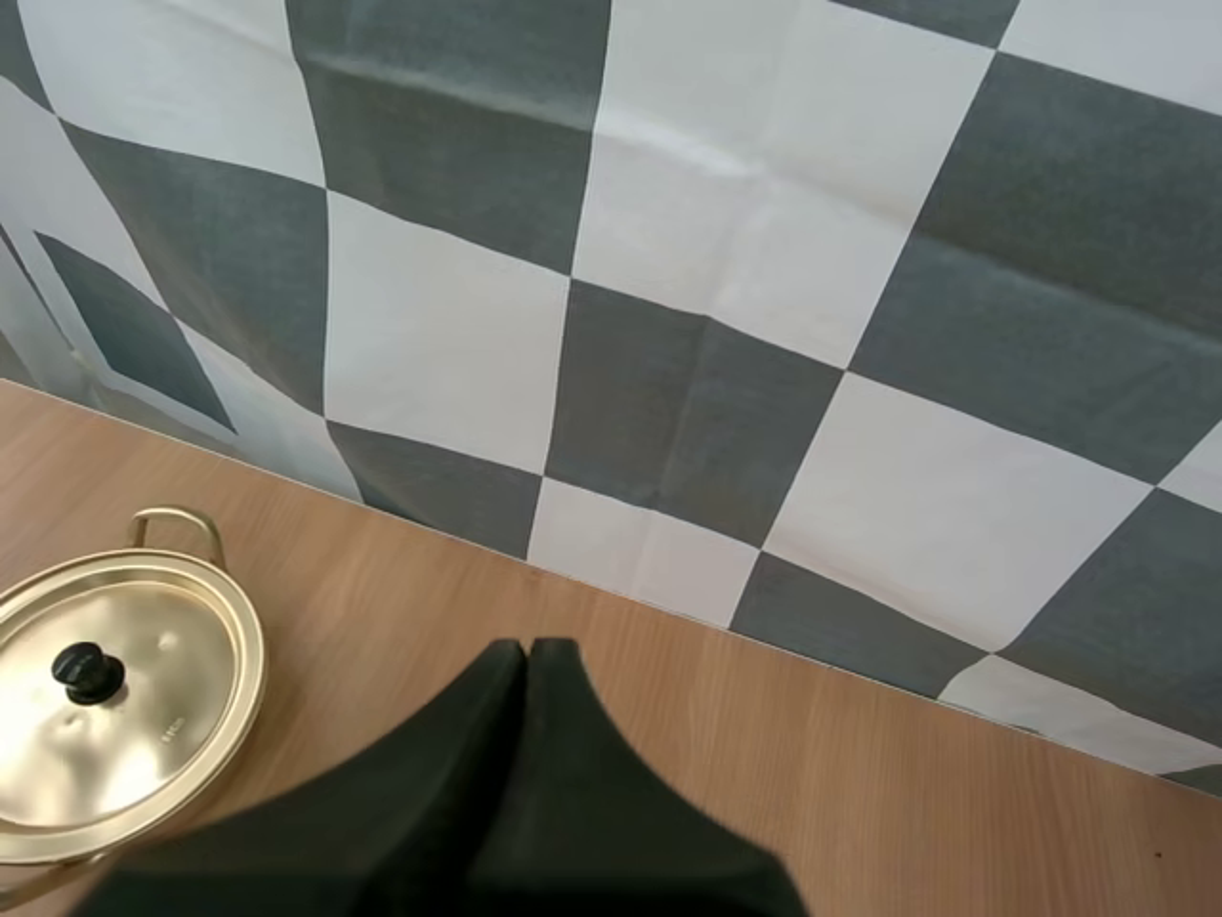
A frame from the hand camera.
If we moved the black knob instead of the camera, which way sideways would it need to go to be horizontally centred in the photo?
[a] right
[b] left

a

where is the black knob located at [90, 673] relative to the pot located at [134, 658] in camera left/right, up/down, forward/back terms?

0.4 centimetres left, then 0.0 centimetres down, then 2.9 centimetres back

